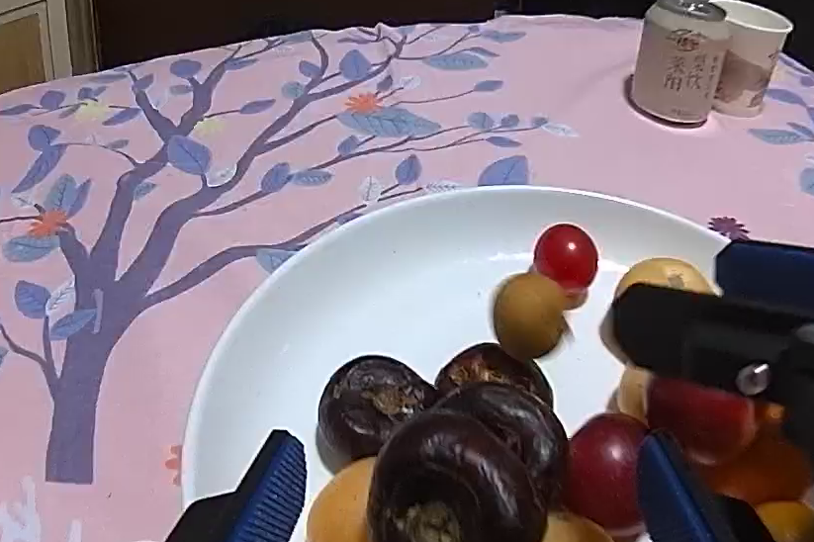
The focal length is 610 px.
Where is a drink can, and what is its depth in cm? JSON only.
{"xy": [678, 68], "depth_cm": 40.0}
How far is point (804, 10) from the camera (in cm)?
130.4
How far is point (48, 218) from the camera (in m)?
0.300
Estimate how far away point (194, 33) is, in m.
1.050
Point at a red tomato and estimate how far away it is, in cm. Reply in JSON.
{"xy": [568, 256], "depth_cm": 25.8}
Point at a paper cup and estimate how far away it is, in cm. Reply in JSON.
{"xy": [761, 33], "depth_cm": 39.6}
